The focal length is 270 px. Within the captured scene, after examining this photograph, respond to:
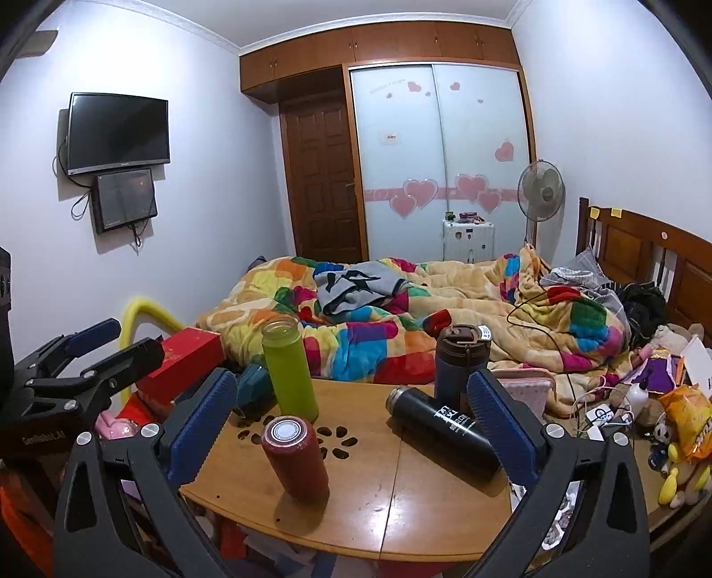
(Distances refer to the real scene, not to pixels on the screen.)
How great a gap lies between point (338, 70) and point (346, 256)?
6.444 ft

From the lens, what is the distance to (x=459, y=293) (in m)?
1.00

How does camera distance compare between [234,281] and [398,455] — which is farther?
[234,281]

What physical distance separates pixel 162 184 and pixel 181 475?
1787 mm

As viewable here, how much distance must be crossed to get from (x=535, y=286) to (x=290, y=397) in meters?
0.82

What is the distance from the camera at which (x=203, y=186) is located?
1672 millimetres

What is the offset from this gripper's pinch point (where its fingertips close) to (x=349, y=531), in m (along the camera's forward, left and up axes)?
(0.109, 0.000, -0.246)

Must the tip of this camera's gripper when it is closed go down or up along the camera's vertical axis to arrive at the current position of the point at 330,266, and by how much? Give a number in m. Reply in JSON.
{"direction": "up", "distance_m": 0.172}

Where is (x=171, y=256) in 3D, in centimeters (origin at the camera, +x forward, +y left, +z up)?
(143.0, 109.0, 24.0)

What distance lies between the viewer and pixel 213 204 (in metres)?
1.81

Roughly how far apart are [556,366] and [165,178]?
2067mm

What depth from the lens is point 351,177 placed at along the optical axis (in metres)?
2.68

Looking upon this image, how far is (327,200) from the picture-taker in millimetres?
2836

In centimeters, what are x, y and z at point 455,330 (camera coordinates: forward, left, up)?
(37.6, -15.4, -5.1)

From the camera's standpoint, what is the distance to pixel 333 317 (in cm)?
94.1

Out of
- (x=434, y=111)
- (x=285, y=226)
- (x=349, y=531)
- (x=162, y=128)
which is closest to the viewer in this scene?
(x=349, y=531)

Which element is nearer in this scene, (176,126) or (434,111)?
(176,126)

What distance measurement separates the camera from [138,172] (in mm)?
1035

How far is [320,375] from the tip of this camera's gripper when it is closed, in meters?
0.61

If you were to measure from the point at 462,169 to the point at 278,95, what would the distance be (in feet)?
6.47

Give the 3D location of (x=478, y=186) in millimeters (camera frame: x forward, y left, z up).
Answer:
(1942, -1047, 882)

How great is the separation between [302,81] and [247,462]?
2.79 metres

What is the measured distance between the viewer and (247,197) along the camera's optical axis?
2.26 metres

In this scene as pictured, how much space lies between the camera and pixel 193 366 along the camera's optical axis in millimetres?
650

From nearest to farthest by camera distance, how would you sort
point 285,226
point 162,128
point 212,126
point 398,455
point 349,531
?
point 349,531 < point 398,455 < point 162,128 < point 212,126 < point 285,226

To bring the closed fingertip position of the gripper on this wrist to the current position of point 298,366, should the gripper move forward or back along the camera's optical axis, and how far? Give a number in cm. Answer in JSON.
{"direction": "forward", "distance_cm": 25.8}

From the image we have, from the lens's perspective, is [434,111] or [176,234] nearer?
[176,234]
